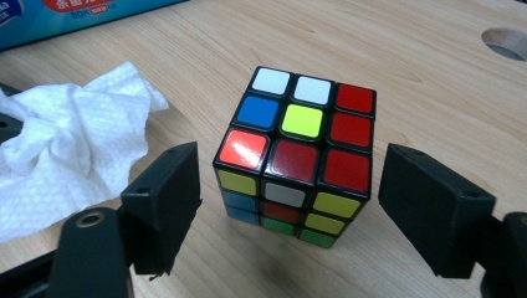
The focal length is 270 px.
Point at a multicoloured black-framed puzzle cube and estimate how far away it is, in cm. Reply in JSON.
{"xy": [291, 164], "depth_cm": 9.6}
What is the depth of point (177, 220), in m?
0.078
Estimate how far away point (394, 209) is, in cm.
9.2
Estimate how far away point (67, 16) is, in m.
0.218
